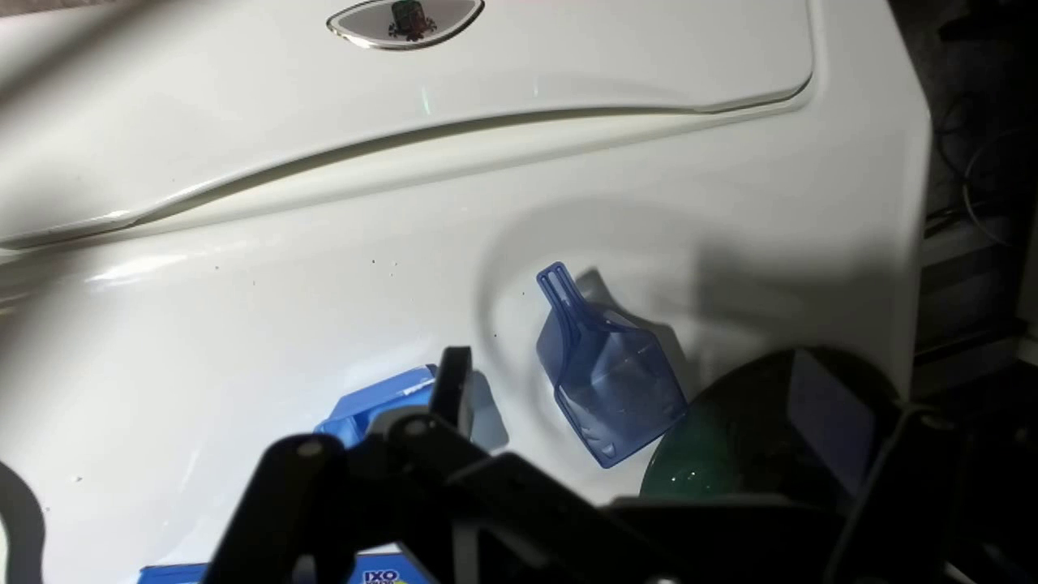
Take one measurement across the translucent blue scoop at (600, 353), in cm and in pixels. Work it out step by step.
True span ≈ 5.8 cm
Opposite edges: (552, 384), (641, 328)
Apparent span = √((641 - 552)² + (384 - 328)²) = 105 px
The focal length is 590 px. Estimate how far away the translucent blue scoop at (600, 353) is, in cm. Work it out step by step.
Distance from the camera = focal length · true span / apparent span = 590 · 5.8 / 105 = 32.6 cm
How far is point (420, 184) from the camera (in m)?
0.34
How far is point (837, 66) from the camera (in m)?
0.39
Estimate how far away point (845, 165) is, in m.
0.41
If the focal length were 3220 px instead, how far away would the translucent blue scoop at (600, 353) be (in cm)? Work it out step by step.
Distance from the camera = focal length · true span / apparent span = 3220 · 5.8 / 105 = 177.9 cm
